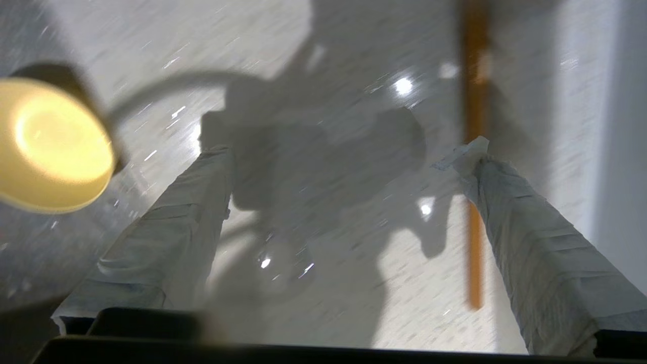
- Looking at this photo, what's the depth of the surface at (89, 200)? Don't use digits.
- three hundred thirty millimetres
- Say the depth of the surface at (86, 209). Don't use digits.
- three hundred forty-eight millimetres
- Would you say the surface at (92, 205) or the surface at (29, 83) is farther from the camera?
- the surface at (92, 205)
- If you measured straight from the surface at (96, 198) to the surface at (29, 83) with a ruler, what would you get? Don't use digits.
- one hundred nineteen millimetres
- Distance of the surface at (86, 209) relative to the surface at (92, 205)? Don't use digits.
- eleven millimetres
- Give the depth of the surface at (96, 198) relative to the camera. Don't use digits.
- three hundred thirty-six millimetres
